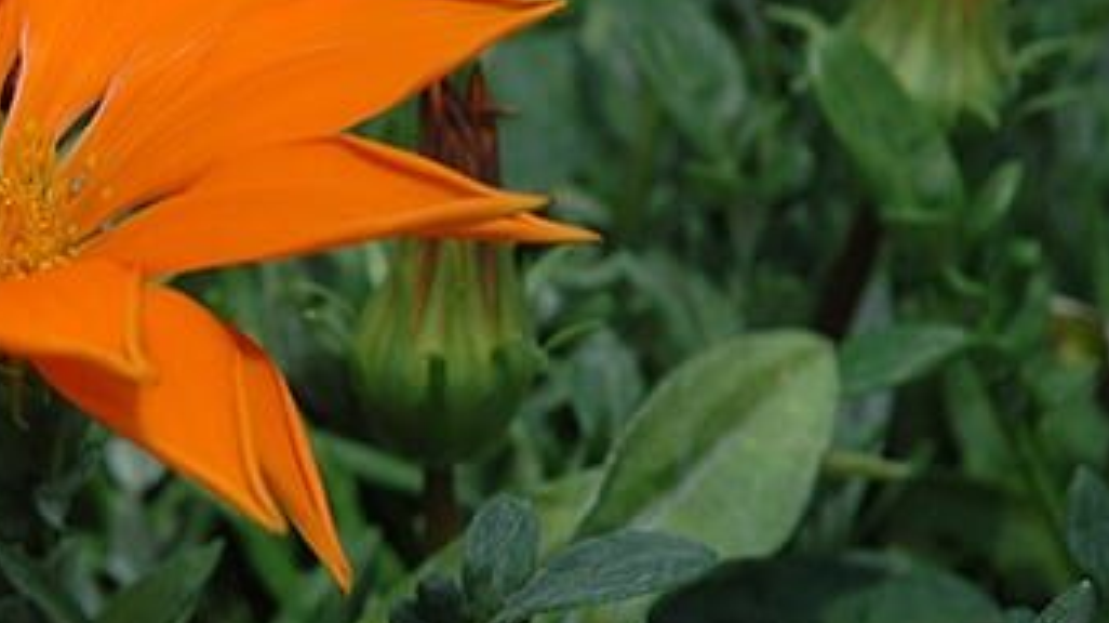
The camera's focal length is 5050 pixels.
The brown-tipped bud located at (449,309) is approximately 1.2 cm in width.
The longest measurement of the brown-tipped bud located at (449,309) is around 2.8 cm.
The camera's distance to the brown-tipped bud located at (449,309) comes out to 36.7 cm.
